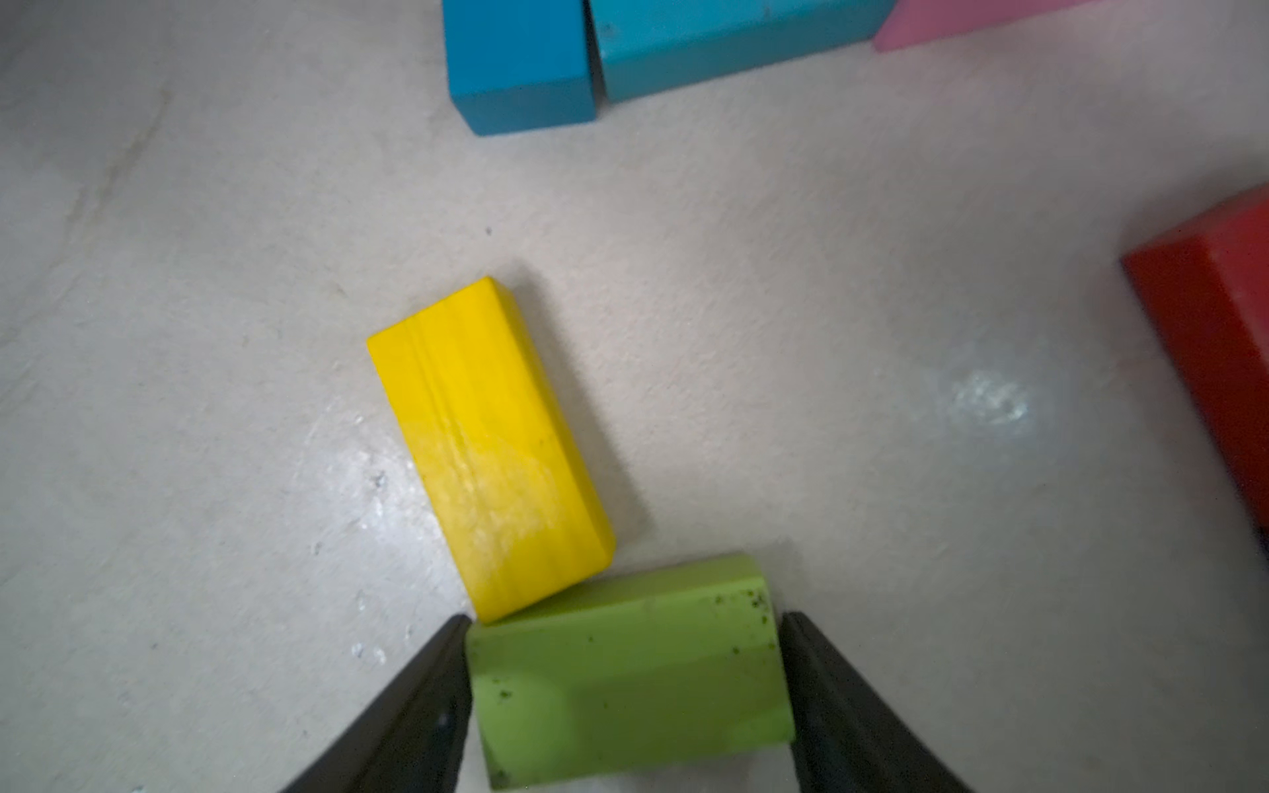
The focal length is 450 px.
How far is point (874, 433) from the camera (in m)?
0.098
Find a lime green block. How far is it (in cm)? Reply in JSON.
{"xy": [632, 673], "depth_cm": 8.4}
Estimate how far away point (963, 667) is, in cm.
9.7
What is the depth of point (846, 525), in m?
0.099
